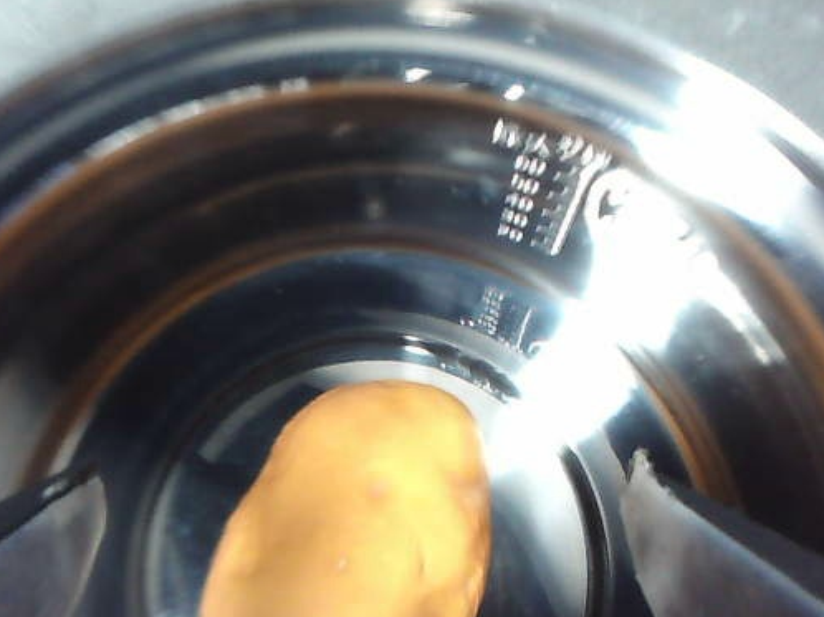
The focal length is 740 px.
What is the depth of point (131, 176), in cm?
17.4
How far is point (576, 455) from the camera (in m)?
0.221
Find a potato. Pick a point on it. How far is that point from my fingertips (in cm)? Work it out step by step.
Where the fingertips would meet: pixel (365, 480), depth ≈ 13.4 cm
Potato: pixel (349, 561), depth ≈ 15.2 cm
Ahead = object depth - fingertip depth = 15.2 - 13.4 = 1.8 cm
Right of the fingertips ≈ -0.3 cm
Down from the fingertips ≈ 2.0 cm
Straight-line distance = √(ahead² + right² + down²) = √(1.8² + (-0.3)² + 2.0²) = 2.7 cm
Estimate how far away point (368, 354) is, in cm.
23.1
